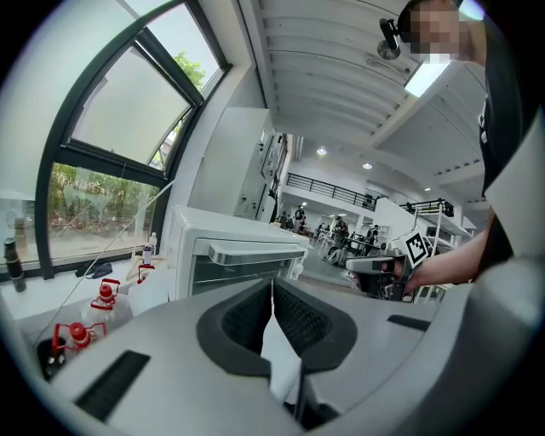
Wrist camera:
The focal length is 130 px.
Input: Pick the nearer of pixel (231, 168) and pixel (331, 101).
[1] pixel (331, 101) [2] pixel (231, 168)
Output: 2
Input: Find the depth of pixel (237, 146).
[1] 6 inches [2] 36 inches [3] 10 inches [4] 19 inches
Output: 2
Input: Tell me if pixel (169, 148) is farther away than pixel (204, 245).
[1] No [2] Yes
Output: 2
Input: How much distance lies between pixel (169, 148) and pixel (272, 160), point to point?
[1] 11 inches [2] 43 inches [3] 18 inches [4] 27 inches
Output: 2
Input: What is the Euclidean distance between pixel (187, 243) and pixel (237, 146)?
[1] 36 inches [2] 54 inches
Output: 1
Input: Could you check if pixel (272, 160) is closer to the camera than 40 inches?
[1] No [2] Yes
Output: 1
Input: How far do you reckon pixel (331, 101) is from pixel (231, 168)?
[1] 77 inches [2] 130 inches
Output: 1
